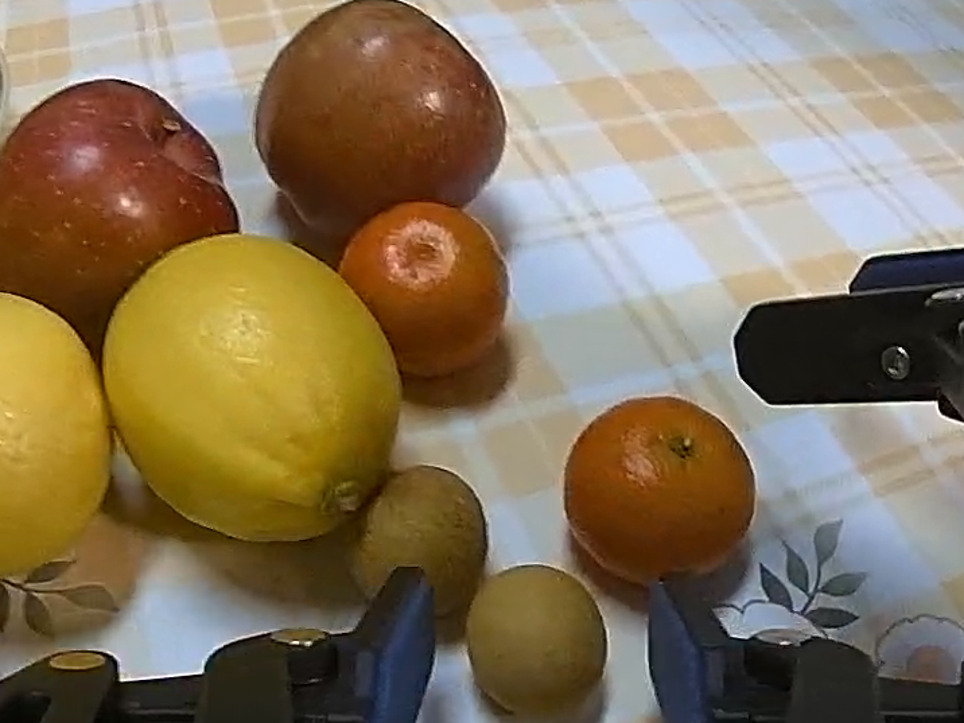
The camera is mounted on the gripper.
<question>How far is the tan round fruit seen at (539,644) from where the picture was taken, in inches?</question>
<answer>The depth is 6 in.</answer>
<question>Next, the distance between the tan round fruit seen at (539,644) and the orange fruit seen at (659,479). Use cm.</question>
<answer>Looks like 4 cm.</answer>
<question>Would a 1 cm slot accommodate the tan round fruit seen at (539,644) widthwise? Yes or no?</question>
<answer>no</answer>
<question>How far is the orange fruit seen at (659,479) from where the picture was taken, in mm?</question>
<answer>The depth is 188 mm.</answer>
